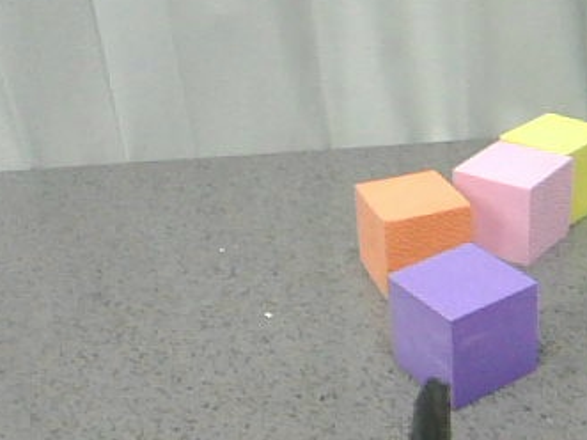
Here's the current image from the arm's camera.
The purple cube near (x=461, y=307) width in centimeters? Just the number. 9.1
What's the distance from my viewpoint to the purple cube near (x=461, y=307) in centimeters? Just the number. 44.7
